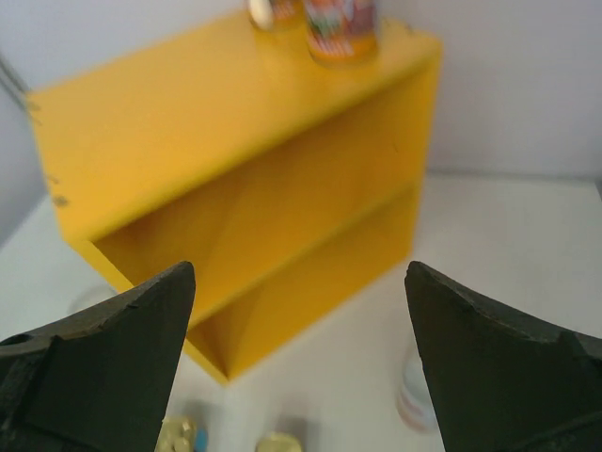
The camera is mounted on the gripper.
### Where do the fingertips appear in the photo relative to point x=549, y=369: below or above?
Above

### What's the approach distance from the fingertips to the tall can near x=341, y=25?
23.1 centimeters

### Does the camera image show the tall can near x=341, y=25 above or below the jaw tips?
Above

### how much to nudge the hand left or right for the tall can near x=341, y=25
Right by 3.4 centimeters

